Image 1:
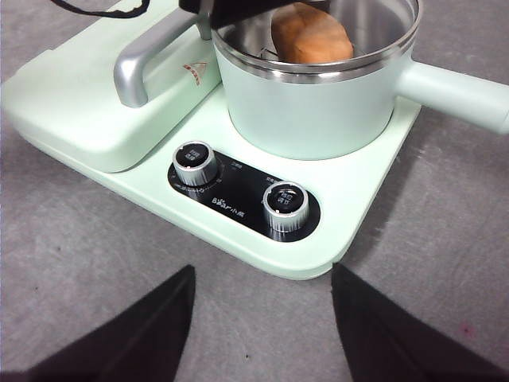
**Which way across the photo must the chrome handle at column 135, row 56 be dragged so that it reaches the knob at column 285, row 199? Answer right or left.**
right

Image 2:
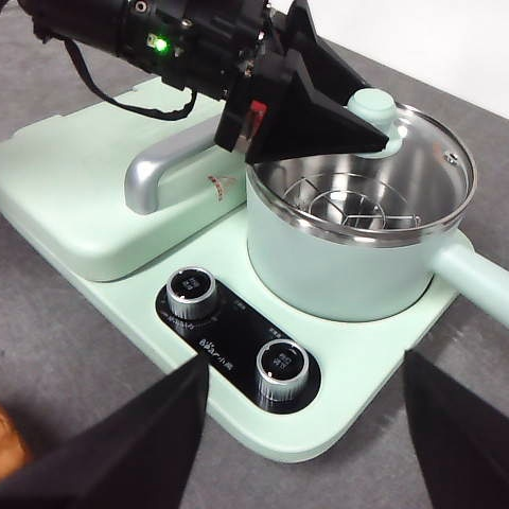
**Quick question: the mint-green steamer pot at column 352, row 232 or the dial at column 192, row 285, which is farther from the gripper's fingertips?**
the dial

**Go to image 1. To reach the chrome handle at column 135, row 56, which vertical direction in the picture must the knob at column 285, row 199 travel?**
up

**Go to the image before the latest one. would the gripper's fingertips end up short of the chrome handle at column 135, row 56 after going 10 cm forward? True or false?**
true

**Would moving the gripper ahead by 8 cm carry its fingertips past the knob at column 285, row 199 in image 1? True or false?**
false

